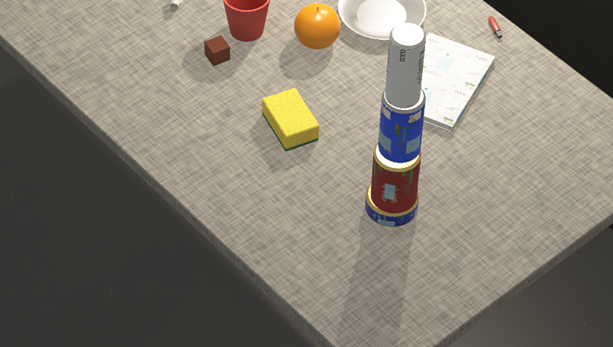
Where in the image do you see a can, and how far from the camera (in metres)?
[405, 65], 2.725 metres

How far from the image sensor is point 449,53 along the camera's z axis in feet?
10.588

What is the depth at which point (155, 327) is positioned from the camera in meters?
3.827

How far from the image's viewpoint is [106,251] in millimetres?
3951

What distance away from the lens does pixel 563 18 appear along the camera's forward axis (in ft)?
12.354

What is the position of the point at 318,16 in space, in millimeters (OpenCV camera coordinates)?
(20, -267, 3197)

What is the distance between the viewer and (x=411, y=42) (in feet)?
8.868

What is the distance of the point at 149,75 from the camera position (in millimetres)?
3200

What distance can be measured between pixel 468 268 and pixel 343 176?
269 mm

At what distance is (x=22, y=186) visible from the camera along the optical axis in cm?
405.9

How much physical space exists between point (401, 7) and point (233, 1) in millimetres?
300

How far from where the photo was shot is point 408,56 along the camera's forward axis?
2710 millimetres

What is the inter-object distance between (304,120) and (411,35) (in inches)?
16.64

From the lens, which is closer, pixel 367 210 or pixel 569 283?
pixel 367 210

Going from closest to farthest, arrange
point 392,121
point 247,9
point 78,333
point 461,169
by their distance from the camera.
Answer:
1. point 392,121
2. point 461,169
3. point 247,9
4. point 78,333

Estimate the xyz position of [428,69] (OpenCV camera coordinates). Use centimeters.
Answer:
(20.7, -17.8, 320.3)

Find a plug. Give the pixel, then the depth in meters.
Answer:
(494, 27), 3.275 meters

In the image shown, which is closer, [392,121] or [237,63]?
[392,121]

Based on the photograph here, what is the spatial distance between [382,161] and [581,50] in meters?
1.007
